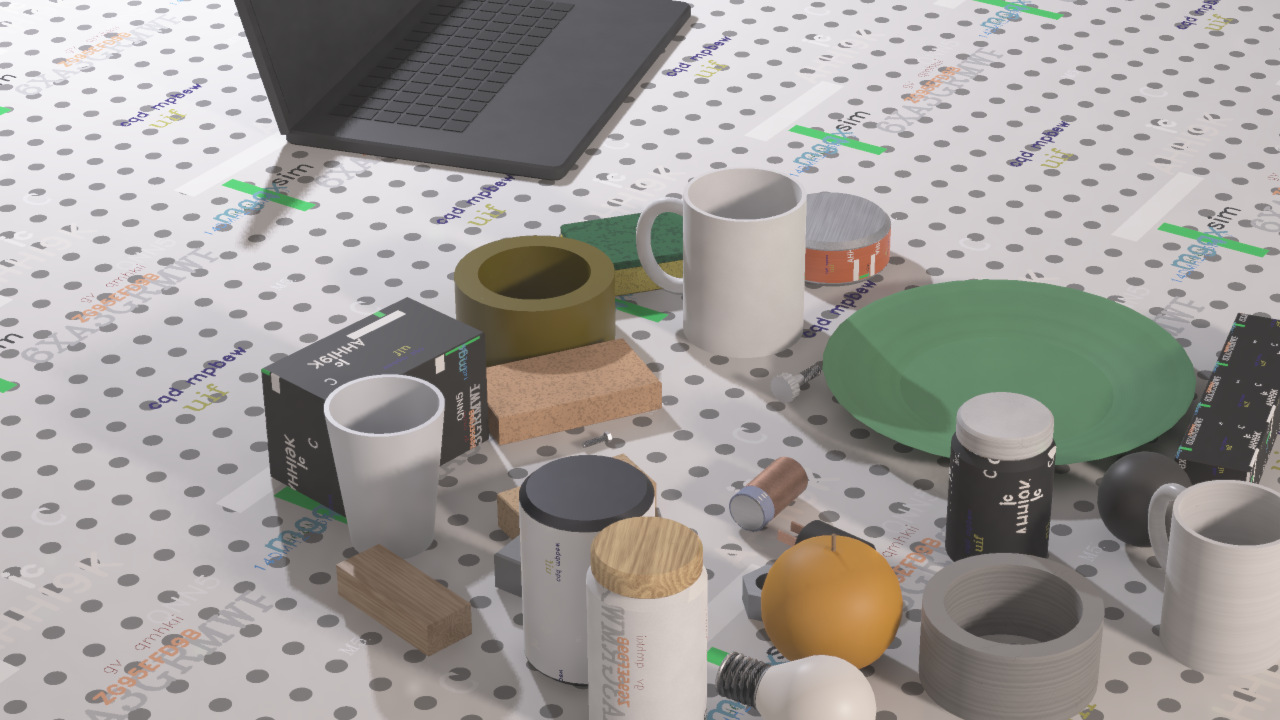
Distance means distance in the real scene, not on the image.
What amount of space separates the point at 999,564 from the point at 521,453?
0.342 meters

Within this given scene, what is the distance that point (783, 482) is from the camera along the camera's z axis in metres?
1.655

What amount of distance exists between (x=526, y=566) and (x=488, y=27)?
0.879 m

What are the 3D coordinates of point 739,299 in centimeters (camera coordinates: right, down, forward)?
(6.6, -4.0, 180.8)

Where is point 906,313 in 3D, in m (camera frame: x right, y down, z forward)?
(0.180, -0.031, 1.851)

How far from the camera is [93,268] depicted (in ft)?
6.386

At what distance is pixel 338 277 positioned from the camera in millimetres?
1932

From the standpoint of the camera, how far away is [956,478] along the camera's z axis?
158.3 cm

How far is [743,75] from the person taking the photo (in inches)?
87.65

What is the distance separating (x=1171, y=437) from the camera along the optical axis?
173.9 cm

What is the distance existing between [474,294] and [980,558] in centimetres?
43.3

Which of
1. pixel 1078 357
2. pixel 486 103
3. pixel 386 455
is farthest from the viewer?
pixel 486 103

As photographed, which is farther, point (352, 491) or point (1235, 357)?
point (1235, 357)

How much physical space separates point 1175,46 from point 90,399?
978 mm

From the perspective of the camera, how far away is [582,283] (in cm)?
186.4

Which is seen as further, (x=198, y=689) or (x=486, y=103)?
(x=486, y=103)

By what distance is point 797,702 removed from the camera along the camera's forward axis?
1428mm
